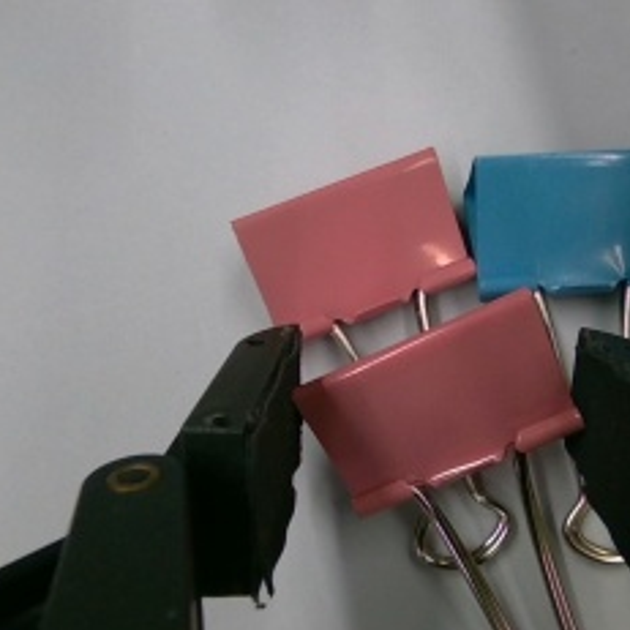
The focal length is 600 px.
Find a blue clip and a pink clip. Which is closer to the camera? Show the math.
Blue clip: at (576, 214), depth: about 11.1 cm
Pink clip: at (421, 415), depth: about 8.5 cm
Depths: 8.5 < 11.1
Answer: pink clip
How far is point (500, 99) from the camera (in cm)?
14.1
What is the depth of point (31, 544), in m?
0.113
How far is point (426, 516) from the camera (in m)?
0.110
